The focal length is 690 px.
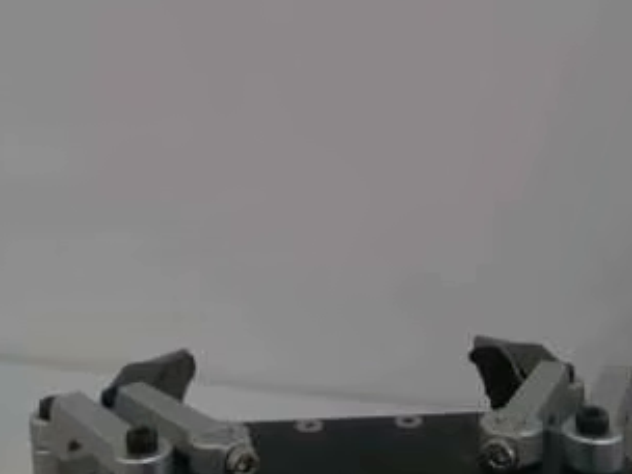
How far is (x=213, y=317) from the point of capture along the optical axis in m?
0.582

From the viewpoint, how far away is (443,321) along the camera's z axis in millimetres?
586

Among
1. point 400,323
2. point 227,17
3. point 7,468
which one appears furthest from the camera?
point 400,323

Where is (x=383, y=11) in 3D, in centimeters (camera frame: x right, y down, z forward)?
(5.2, -17.4, 52.2)

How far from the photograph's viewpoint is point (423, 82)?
0.535 m

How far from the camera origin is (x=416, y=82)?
53.5 cm

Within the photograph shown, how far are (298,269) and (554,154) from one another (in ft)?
0.743

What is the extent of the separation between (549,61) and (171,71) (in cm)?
29.7

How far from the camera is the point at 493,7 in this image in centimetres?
52.1

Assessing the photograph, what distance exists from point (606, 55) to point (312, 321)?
1.038 ft

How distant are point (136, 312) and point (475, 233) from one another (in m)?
0.291

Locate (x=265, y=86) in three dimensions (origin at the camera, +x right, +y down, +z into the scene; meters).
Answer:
(-0.041, -0.119, 0.536)

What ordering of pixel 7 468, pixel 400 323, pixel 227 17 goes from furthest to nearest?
pixel 400 323 > pixel 227 17 > pixel 7 468

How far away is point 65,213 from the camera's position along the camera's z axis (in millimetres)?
559

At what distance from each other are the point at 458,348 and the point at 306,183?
19.2 cm

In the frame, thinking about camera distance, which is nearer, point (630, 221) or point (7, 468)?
point (7, 468)

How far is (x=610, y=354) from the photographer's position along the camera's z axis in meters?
0.596

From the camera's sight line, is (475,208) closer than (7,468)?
No

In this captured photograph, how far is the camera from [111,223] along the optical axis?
562 mm

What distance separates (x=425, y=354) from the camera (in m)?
0.594

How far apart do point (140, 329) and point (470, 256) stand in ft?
0.934

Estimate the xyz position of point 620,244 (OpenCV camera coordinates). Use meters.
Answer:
(0.251, 0.005, 0.570)
